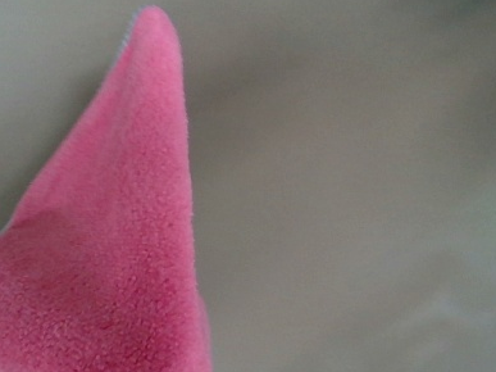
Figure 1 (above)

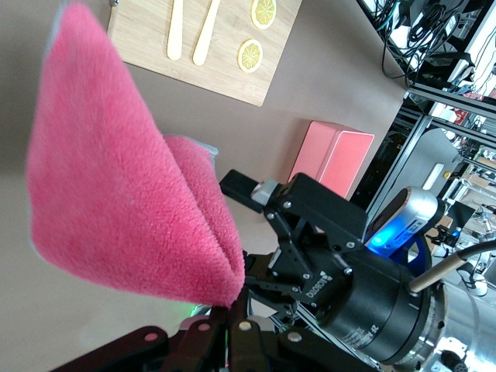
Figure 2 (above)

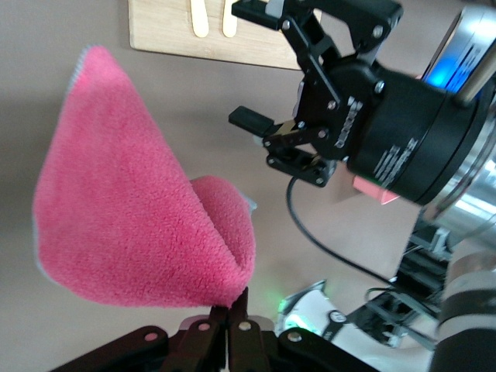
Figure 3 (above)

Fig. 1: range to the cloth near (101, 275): 14.7 cm
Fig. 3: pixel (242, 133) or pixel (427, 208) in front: pixel (427, 208)
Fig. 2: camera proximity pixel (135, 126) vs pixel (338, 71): pixel (135, 126)
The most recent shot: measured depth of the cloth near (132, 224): 16.0 cm
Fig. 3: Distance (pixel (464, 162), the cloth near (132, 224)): 21.8 cm
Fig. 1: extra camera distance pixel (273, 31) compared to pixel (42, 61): 11.1 cm
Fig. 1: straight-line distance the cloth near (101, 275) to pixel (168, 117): 6.0 cm
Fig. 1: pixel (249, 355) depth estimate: 62.1 cm
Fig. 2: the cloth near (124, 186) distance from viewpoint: 14.7 cm
